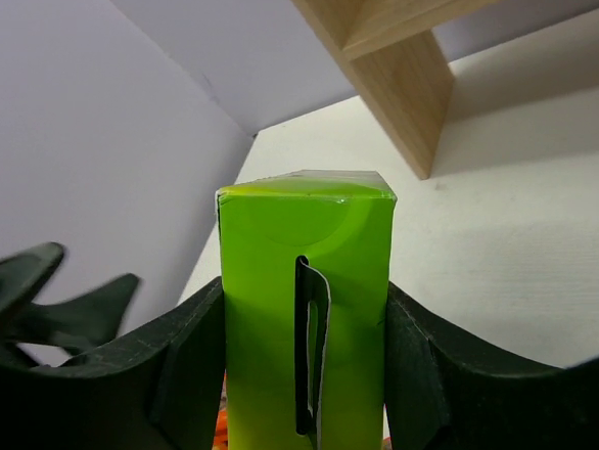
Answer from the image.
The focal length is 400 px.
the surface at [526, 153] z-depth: 46 centimeters
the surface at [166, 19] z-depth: 75 centimeters
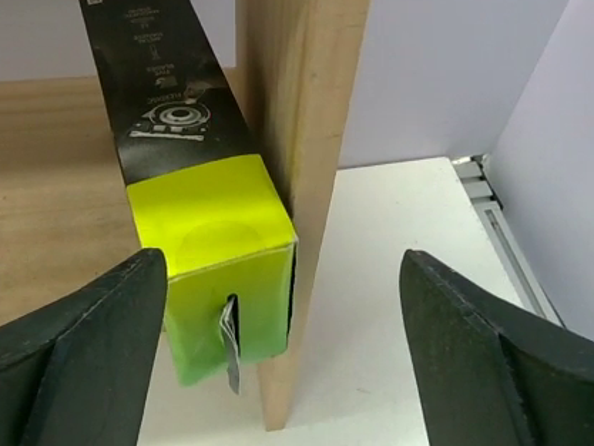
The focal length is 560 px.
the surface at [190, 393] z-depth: 48 centimeters
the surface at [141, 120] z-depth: 23 centimeters
